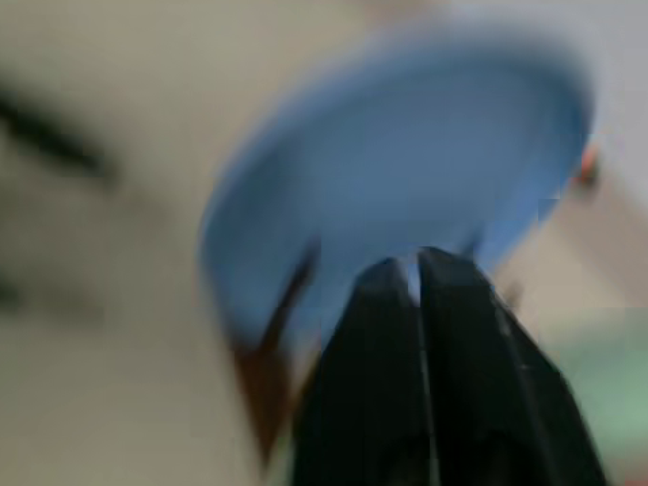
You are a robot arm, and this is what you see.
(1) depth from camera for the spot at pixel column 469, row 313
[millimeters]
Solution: Roughly 69 millimeters from the viewpoint.
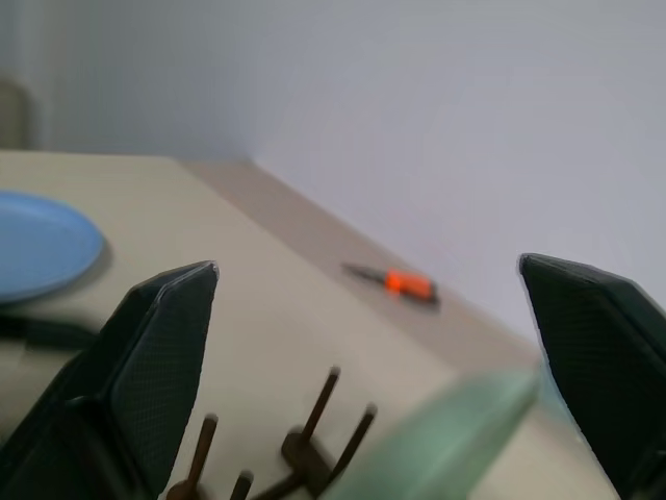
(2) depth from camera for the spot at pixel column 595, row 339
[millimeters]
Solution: Roughly 71 millimeters from the viewpoint.
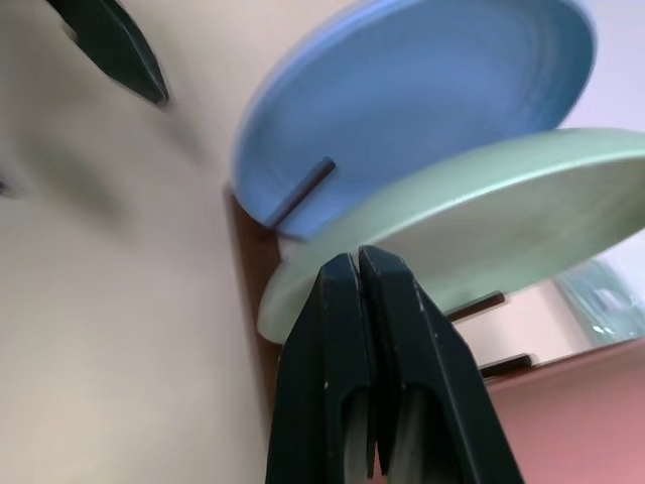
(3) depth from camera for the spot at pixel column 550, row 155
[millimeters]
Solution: Roughly 96 millimeters from the viewpoint.
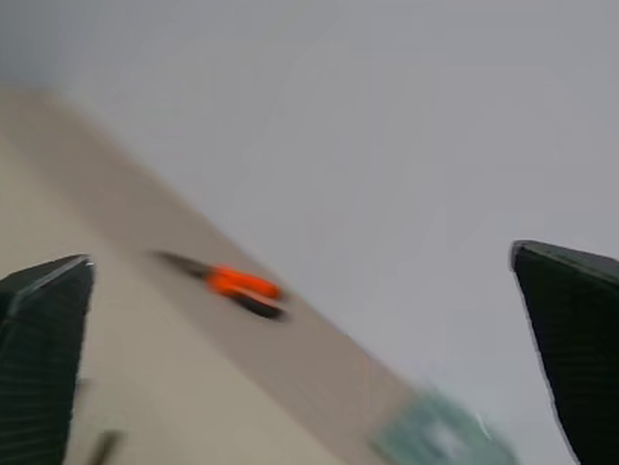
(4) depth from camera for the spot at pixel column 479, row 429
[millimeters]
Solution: Roughly 597 millimeters from the viewpoint.
